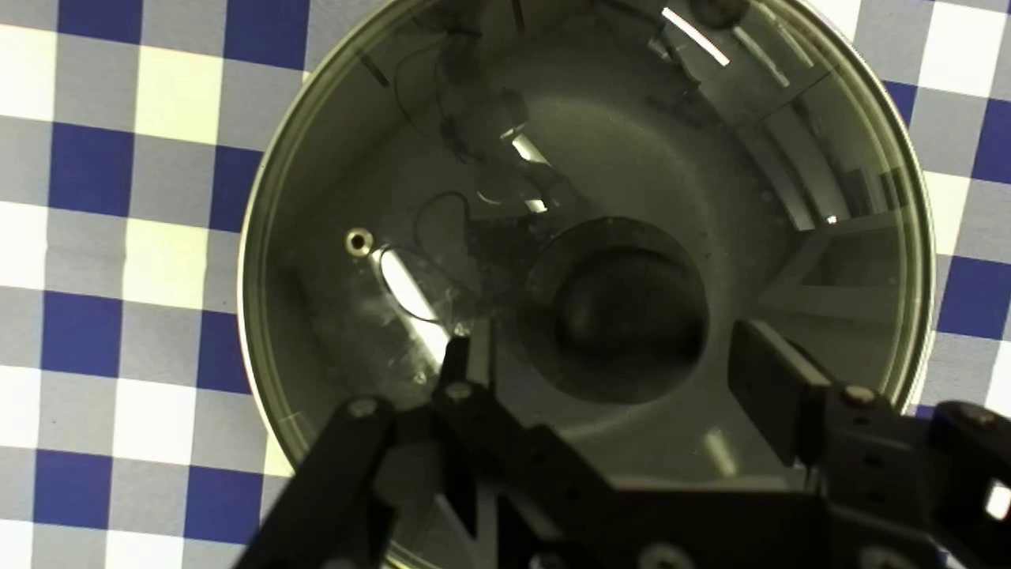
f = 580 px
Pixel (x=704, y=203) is 25 millimeters above the table.
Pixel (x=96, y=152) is 0 millimeters above the table.
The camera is 313 millimeters above the table.
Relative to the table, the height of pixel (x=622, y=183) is 20 millimeters.
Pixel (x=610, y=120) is 23 millimeters above the table.
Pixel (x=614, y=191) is 20 millimeters above the table.
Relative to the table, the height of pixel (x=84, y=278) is 0 millimeters.
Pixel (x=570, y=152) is 21 millimeters above the table.
